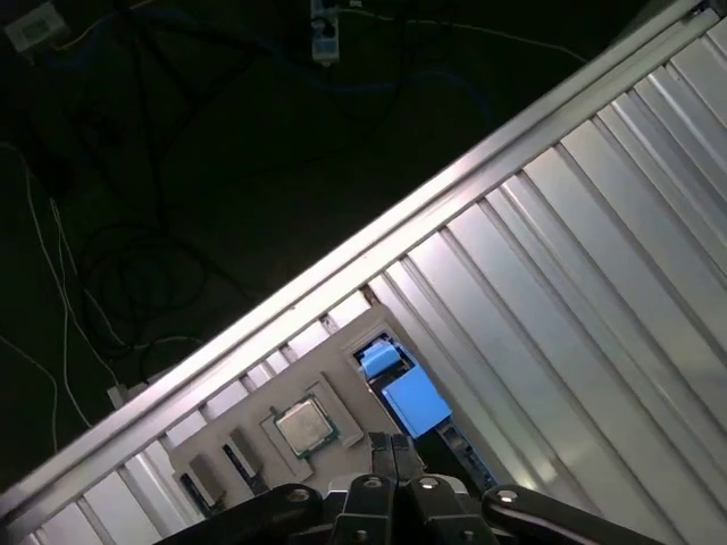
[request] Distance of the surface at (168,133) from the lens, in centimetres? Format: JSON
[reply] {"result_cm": 123.0}
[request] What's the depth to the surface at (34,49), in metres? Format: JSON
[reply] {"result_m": 1.240}
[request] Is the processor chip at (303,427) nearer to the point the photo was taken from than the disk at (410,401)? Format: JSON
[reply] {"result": false}
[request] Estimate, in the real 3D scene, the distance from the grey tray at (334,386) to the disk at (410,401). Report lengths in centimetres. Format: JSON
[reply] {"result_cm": 15.7}
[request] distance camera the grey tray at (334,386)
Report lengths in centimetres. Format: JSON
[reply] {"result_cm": 34.9}
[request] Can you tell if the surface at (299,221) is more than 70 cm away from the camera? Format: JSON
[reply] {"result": true}
